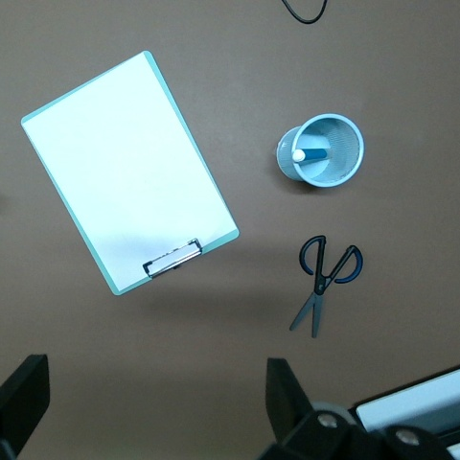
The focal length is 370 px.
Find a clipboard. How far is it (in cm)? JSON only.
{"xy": [116, 148], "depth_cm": 56.1}
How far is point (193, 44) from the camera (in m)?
0.539
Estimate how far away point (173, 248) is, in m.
0.579
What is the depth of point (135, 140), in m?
0.558
